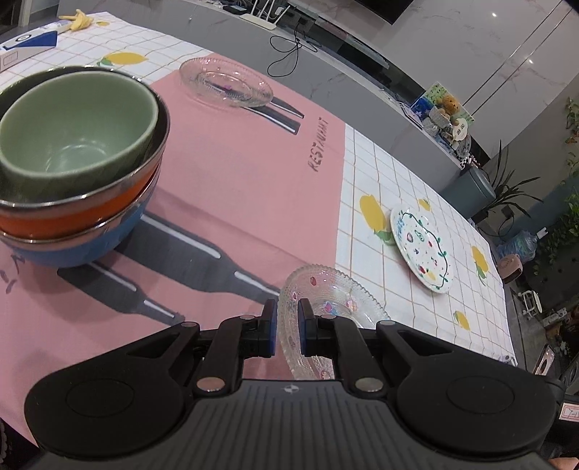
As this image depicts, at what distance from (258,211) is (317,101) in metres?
1.338

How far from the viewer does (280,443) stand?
0.136 ft

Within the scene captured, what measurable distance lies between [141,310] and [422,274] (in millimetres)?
330

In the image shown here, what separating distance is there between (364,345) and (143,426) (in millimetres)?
68

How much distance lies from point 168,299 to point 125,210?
80mm

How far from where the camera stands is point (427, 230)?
408 mm

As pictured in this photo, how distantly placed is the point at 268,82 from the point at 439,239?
41.5 cm

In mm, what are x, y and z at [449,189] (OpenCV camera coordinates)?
(1010, -329, 1476)

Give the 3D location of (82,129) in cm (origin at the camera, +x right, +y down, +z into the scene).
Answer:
(-14.2, -7.7, 13.2)

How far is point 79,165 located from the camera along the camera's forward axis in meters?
0.130

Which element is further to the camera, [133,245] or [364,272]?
[364,272]

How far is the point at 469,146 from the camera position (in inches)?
59.66

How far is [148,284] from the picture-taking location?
0.559 ft

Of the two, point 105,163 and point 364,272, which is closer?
point 105,163

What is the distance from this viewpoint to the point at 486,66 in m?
1.081

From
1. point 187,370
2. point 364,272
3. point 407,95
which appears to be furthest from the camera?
point 407,95

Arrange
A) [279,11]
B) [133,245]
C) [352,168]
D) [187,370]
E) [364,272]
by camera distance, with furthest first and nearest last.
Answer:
1. [279,11]
2. [352,168]
3. [364,272]
4. [133,245]
5. [187,370]

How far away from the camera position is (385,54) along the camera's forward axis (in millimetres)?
1259

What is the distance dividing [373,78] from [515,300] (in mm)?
2200

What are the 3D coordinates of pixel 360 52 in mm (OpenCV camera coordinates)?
(423, -1140, 1303)

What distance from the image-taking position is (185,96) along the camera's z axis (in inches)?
11.73

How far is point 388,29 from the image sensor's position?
1.126 m

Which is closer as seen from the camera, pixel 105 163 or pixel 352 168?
pixel 105 163
